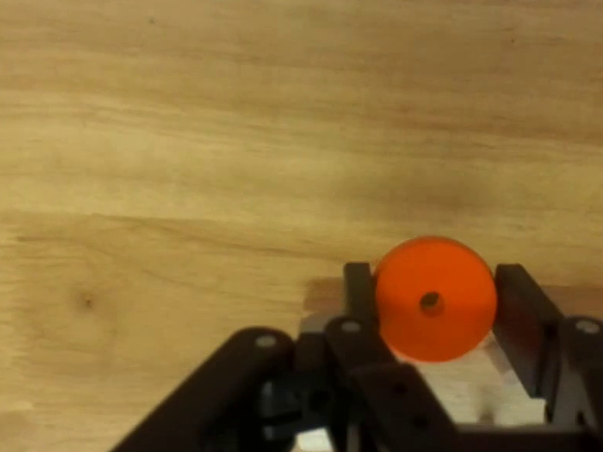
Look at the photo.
point [402, 393] distance from viewpoint ... 0.094 meters
Euclidean distance point [182, 289] to point [73, 15] ... 0.097 meters
point [364, 204] camera range ... 0.198 meters
